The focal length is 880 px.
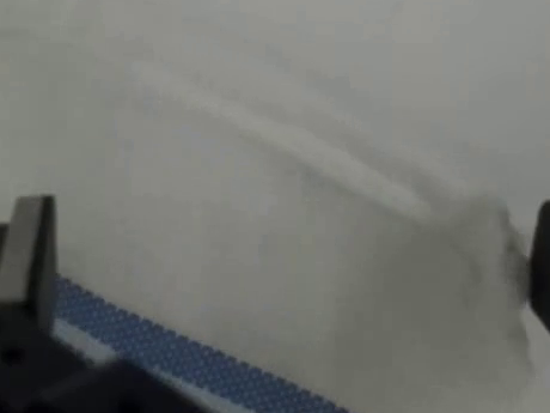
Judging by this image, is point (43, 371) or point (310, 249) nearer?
point (43, 371)

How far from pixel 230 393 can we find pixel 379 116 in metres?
0.07

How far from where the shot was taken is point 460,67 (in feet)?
0.61

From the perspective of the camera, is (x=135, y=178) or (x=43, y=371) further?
(x=135, y=178)

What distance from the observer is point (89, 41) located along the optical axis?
0.609 ft

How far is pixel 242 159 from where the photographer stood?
0.19 meters

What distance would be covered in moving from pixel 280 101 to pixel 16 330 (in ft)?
0.30

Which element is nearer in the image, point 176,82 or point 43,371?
point 43,371

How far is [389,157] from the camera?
19.0cm

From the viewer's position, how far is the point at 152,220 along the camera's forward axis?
19.5 centimetres

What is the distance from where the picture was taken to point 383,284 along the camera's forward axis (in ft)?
0.64

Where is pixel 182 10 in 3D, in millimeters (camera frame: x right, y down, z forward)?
(-20, -42, 184)

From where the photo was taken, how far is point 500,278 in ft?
0.63

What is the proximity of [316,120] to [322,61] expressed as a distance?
0.01 metres

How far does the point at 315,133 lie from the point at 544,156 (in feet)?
0.15

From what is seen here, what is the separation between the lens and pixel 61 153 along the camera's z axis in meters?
0.19

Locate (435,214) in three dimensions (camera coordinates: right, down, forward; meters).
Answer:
(0.033, 0.001, 0.192)

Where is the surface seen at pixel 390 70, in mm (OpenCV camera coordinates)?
(23, -28, 185)

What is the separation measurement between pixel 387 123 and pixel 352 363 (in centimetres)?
5.3

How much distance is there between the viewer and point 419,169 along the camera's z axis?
0.19 m
